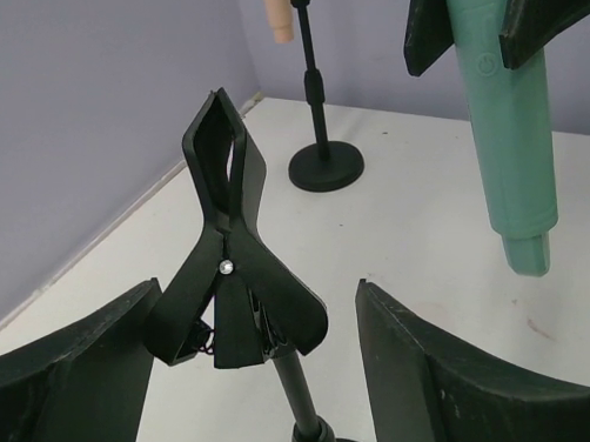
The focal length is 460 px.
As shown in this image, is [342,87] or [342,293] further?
[342,87]

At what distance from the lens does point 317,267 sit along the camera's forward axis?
53.7cm

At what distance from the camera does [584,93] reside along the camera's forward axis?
650mm

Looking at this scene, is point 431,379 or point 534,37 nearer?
point 431,379

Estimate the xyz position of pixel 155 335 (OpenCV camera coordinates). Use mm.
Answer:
(-38, 31, 123)

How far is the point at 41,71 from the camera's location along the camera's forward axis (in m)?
0.552

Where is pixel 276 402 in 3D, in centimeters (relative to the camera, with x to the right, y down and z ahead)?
(-1.7, 16.7, 41.8)

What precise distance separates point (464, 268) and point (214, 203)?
16.92 inches

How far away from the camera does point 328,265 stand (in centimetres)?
53.8

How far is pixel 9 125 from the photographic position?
0.532 metres

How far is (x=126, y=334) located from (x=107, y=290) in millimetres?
498

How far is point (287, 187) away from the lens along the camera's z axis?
2.190ft

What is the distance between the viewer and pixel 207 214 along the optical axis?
0.418 feet

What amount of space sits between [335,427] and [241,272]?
0.319 metres

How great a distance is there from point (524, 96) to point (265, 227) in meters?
0.436

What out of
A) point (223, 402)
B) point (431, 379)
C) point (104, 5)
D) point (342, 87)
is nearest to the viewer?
point (431, 379)

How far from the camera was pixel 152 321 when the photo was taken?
0.405 feet

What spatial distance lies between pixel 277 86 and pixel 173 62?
0.776 feet

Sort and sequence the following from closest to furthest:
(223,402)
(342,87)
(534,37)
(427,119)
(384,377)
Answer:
(384,377), (534,37), (223,402), (427,119), (342,87)

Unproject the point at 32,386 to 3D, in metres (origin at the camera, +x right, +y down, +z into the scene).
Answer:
(-0.042, 0.026, 0.071)

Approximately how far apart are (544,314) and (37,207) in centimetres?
59.8

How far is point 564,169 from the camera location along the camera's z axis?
0.593 meters

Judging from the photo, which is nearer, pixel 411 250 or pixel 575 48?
pixel 411 250
